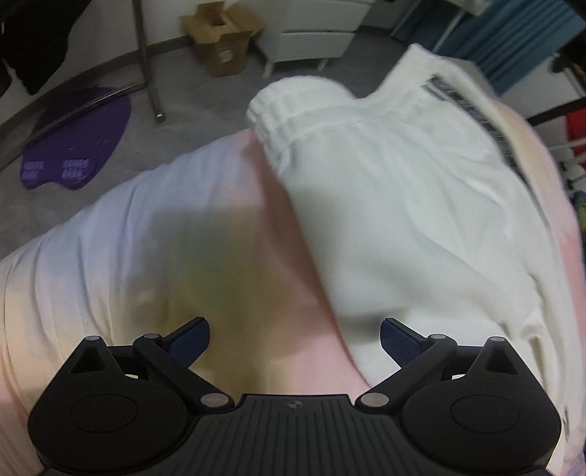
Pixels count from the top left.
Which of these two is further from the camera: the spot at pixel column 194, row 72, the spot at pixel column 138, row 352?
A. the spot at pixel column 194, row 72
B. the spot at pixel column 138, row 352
A
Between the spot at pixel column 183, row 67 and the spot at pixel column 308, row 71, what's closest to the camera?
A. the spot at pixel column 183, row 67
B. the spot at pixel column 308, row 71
A
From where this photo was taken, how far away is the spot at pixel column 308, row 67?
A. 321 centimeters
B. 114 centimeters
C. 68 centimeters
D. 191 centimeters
B
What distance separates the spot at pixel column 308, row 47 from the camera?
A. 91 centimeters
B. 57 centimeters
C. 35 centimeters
A
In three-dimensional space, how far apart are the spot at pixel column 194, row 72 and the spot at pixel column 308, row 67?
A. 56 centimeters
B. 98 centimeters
A
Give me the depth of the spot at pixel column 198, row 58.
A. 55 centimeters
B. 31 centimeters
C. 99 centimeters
C
